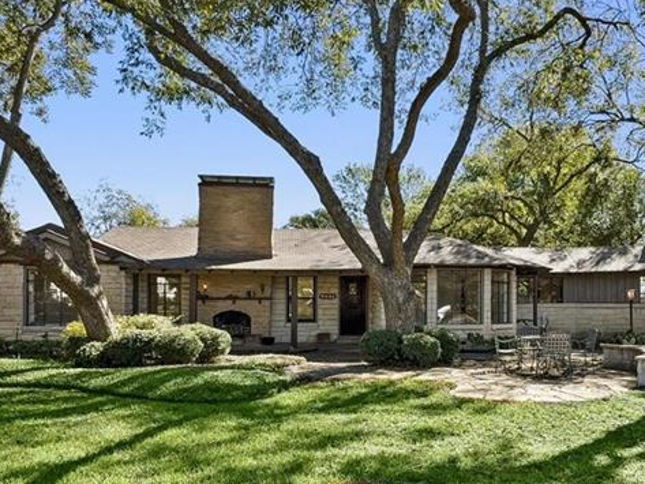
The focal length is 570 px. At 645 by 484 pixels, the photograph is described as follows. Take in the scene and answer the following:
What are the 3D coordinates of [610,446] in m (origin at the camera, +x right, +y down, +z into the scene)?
(3.21, 2.29, 5.95)

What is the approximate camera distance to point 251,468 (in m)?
5.38

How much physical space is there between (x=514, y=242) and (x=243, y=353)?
1916cm

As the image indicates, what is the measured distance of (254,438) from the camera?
21.2 ft

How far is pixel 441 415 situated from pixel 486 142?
18.0 metres

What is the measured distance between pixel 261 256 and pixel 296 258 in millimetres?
1179

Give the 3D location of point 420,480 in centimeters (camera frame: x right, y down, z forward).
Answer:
(91, 218, 496)

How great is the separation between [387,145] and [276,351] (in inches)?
282

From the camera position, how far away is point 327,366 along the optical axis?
1250 centimetres

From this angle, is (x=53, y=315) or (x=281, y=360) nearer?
(x=281, y=360)

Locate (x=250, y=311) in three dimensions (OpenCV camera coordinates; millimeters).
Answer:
(-2215, 2323, 18330)

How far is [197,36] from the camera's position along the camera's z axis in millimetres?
12058

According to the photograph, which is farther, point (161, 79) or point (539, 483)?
point (161, 79)

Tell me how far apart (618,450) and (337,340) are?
13110 mm

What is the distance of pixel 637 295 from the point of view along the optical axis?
1906 centimetres

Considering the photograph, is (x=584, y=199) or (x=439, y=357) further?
(x=584, y=199)

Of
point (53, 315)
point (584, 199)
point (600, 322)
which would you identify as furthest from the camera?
point (584, 199)

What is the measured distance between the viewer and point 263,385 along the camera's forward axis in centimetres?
940

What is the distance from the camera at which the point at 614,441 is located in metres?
6.18

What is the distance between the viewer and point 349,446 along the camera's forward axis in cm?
610

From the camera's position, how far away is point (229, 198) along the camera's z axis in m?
19.4

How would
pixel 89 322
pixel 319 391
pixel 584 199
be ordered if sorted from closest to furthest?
pixel 319 391
pixel 89 322
pixel 584 199

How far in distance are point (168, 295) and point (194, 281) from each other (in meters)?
1.13
